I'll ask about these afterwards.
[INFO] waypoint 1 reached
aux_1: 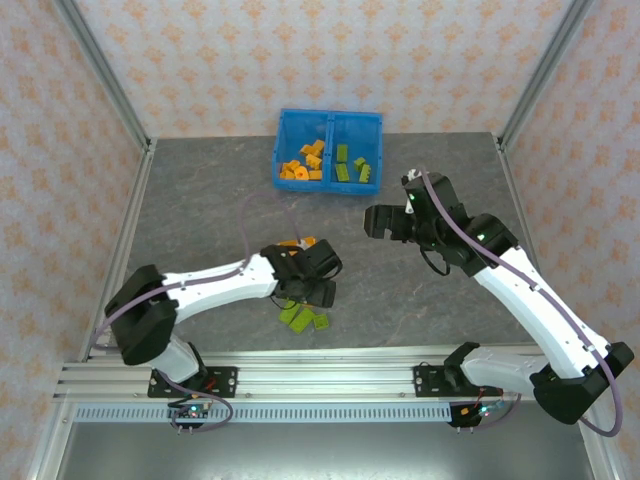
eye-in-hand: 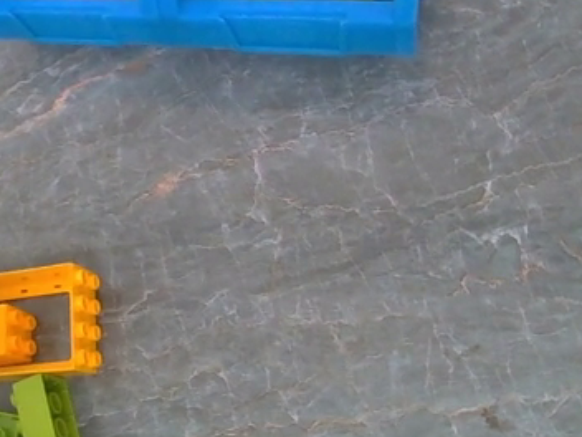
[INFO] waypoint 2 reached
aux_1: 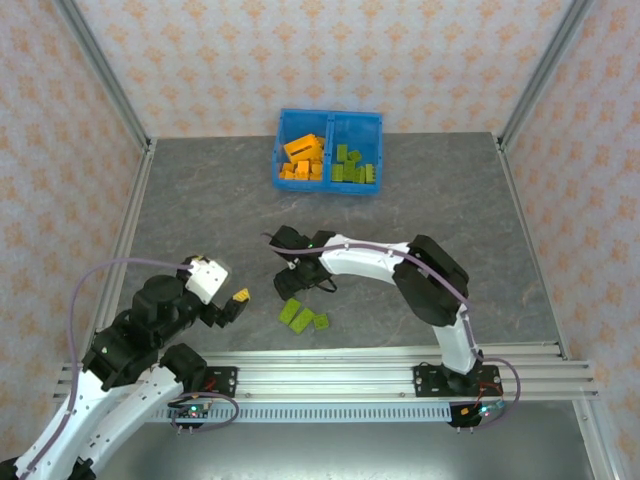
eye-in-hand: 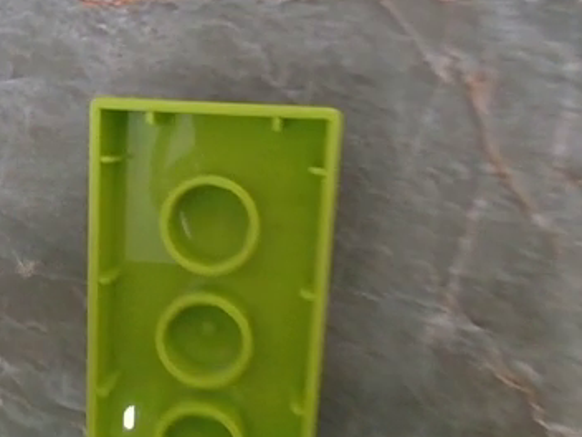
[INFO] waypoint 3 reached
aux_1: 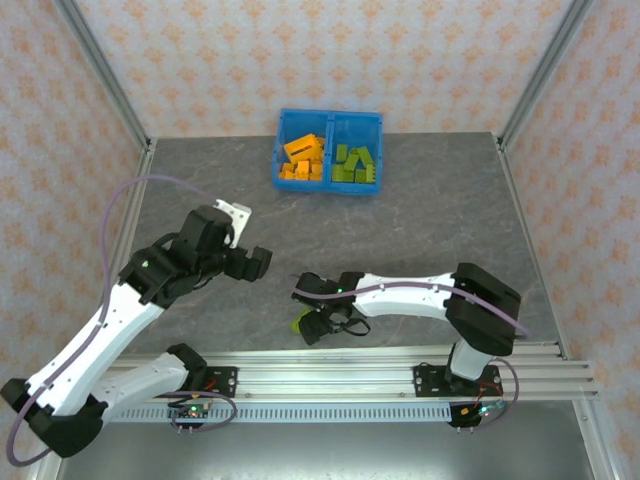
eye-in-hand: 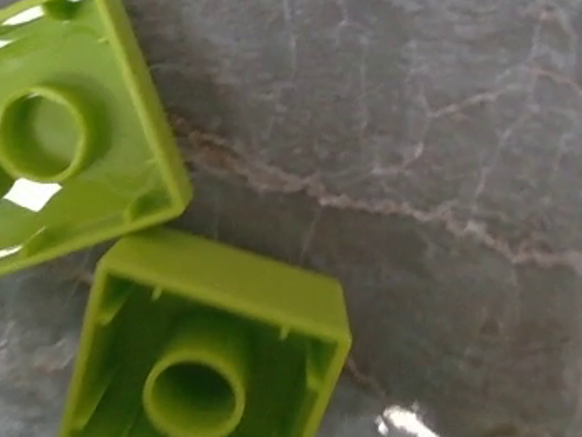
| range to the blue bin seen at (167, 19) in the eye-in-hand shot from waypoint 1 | 0.399 m |
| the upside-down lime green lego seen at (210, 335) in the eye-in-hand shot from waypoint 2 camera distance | 0.091 m |
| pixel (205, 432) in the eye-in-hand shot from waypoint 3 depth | 0.083 m |
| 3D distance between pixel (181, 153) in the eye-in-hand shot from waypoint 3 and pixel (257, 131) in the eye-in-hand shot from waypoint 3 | 0.012 m |
